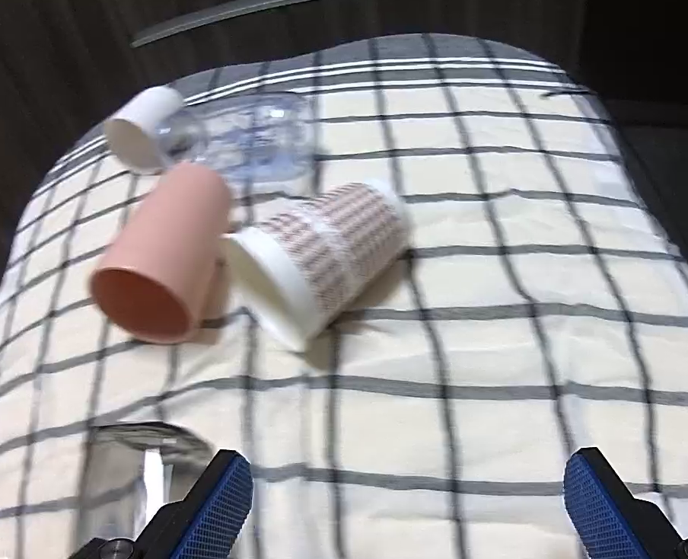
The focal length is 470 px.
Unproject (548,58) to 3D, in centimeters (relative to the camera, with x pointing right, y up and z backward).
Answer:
(45.5, 53.4, -94.4)

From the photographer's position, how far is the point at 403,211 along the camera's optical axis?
26.8 cm

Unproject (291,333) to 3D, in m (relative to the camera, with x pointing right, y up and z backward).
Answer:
(-0.031, -0.031, -0.270)

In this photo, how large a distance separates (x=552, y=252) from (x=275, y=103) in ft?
0.715

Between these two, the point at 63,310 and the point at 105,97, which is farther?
the point at 105,97

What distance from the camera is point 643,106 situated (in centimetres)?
66.6

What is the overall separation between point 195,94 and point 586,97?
416mm

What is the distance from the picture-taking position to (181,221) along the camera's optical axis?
0.273 metres

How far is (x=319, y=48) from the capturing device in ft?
3.182

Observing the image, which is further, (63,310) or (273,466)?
(63,310)

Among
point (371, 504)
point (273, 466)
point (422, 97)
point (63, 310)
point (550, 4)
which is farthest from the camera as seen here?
point (550, 4)

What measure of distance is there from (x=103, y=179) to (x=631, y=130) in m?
0.849

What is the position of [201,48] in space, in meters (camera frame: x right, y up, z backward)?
(-0.338, 0.531, -0.956)

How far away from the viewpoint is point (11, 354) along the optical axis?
315 millimetres

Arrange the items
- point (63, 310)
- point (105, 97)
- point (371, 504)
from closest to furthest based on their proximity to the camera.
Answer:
point (371, 504)
point (63, 310)
point (105, 97)

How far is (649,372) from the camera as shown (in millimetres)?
217

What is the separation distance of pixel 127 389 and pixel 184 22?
92.4cm

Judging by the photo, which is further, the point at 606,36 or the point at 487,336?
the point at 606,36

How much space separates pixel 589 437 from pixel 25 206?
4.334ft

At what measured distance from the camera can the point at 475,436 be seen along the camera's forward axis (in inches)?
8.59

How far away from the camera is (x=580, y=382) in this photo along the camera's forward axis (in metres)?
0.223

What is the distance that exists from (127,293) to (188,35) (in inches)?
34.81

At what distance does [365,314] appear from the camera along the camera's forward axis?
10.75 inches
